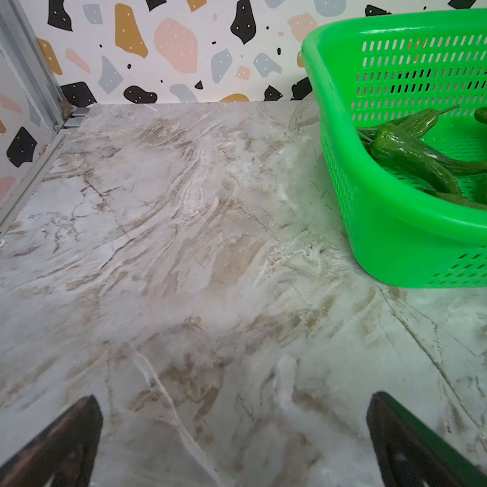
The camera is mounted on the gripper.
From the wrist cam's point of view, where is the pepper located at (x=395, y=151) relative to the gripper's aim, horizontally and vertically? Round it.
right 6 in; up 2 in
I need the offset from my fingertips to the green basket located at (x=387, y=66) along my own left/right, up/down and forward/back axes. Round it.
right 6 in; up 5 in; forward 10 in
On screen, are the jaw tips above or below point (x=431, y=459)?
above
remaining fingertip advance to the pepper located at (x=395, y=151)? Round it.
~8 in
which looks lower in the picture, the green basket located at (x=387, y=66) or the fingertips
the fingertips
